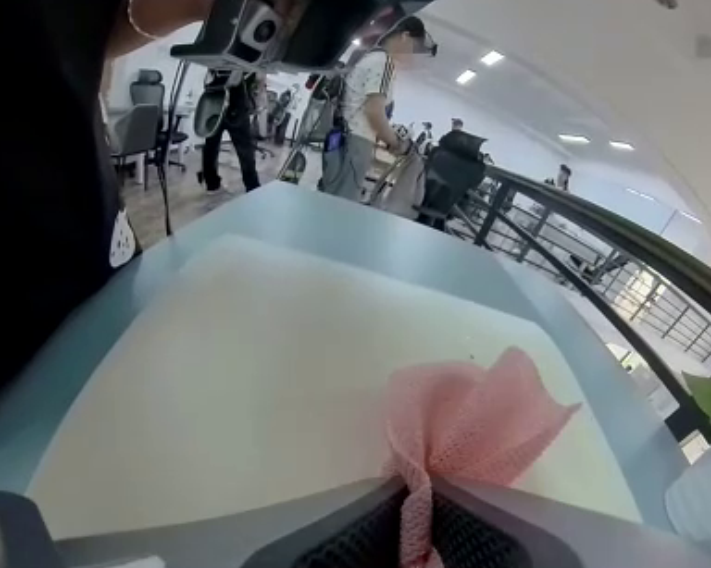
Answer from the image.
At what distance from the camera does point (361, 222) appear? Approx. 59.8cm
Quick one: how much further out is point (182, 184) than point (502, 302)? Approx. 246.2cm
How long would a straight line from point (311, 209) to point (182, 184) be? Approx. 311.5cm
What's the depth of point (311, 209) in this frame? Approx. 57.7cm
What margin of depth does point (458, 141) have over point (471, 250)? Approx. 111.2cm
